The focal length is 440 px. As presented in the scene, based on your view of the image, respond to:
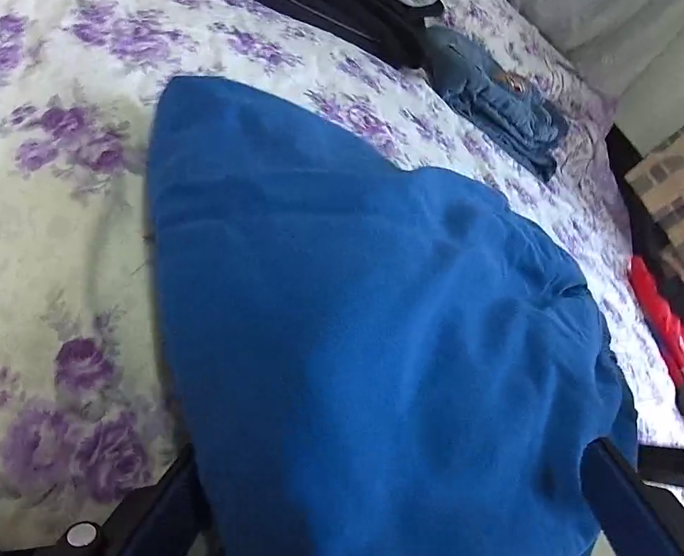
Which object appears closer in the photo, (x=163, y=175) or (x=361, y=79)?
(x=163, y=175)

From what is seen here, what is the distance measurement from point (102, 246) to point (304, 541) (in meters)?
0.100

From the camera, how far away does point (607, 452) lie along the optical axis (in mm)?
86

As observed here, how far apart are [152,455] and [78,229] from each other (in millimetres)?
70

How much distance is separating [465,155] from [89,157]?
32.1cm

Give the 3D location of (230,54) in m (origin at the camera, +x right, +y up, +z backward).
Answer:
(-0.070, 0.135, -0.233)

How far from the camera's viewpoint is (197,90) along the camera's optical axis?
139 mm

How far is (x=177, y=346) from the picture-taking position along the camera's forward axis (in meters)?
0.096

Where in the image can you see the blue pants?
(379, 351)

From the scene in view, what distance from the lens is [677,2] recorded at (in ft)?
2.193

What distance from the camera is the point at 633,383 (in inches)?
12.75

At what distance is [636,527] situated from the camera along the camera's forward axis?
2.56 inches

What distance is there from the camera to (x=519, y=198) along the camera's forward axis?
42.3 centimetres

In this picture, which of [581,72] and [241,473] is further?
[581,72]

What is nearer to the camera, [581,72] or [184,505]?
[184,505]

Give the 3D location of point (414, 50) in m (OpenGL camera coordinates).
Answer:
(0.068, 0.238, -0.407)

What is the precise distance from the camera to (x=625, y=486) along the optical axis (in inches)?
2.90

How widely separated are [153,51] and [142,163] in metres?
0.089
